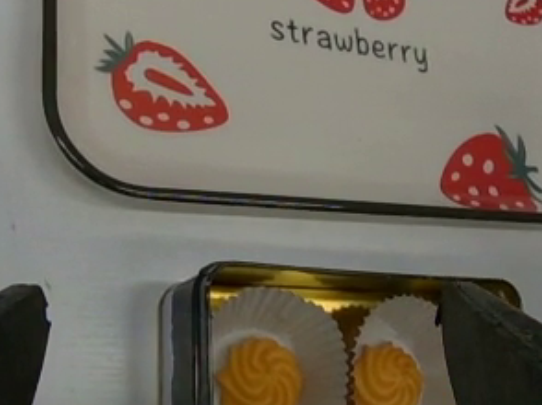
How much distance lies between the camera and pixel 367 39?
42.3cm

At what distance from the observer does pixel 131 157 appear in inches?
13.25

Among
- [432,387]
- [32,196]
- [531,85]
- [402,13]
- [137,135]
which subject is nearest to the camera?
[32,196]

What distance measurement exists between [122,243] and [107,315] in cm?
3.3

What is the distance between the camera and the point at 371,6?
430 millimetres

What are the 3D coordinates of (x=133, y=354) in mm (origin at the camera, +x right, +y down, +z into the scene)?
(-61, 67, 317)

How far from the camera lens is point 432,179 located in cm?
41.9

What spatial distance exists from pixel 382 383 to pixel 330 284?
62 millimetres

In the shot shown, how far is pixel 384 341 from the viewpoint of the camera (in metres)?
0.360

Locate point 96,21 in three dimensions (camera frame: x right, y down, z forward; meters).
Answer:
(-0.083, -0.087, 0.346)

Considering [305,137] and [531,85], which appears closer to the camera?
[305,137]

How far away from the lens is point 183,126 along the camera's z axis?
35.3 centimetres

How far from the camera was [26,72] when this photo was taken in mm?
326

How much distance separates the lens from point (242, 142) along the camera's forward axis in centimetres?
36.6

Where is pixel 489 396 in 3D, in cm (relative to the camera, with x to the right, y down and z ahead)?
(3.6, 3.2, 11.7)

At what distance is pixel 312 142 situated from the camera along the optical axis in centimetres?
38.6

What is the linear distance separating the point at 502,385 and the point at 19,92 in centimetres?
27.0

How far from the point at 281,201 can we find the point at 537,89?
0.227 metres

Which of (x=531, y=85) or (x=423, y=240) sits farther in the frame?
(x=531, y=85)

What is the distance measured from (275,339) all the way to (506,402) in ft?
0.753

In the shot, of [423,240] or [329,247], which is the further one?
[423,240]

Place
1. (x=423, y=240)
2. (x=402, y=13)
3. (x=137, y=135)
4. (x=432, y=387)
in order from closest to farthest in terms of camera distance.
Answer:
(x=137, y=135) < (x=432, y=387) < (x=423, y=240) < (x=402, y=13)

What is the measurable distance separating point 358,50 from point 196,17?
10.0cm
